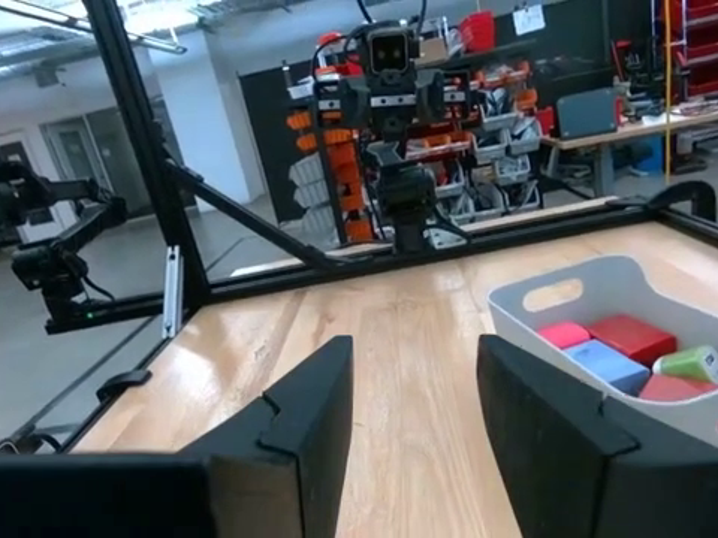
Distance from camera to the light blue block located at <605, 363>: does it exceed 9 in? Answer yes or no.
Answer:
Yes.
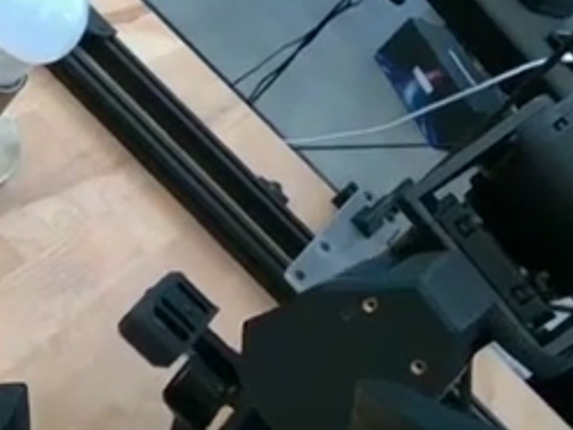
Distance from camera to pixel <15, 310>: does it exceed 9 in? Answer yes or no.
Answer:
Yes.
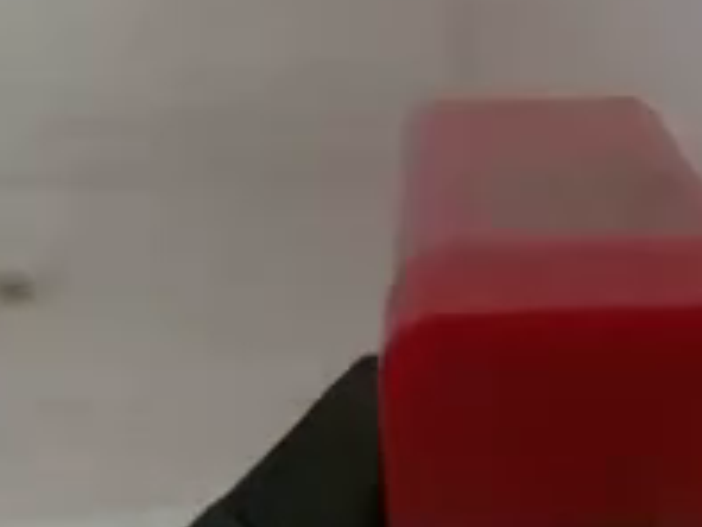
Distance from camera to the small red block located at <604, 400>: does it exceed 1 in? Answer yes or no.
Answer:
Yes.
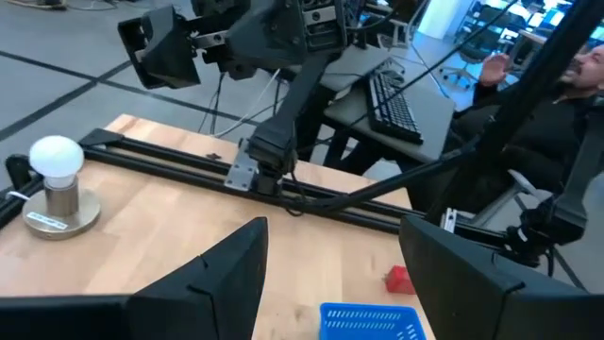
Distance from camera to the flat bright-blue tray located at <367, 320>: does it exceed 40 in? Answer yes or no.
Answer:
No.
